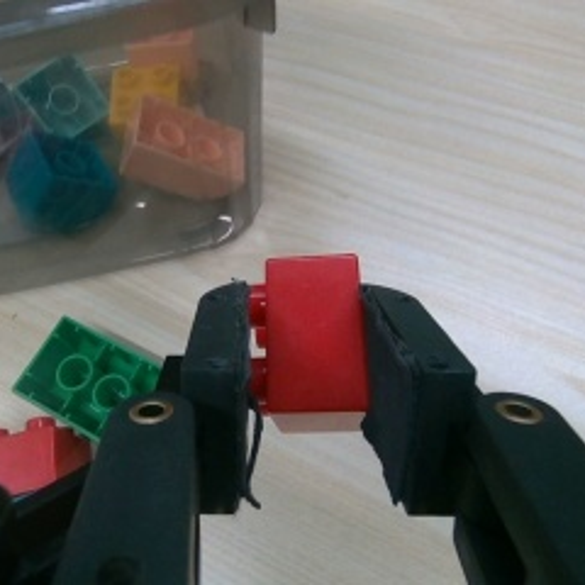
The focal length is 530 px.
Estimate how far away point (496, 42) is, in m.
0.27
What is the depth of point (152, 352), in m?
0.21
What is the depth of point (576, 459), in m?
0.06
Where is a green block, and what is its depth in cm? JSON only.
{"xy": [86, 371], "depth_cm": 19.2}
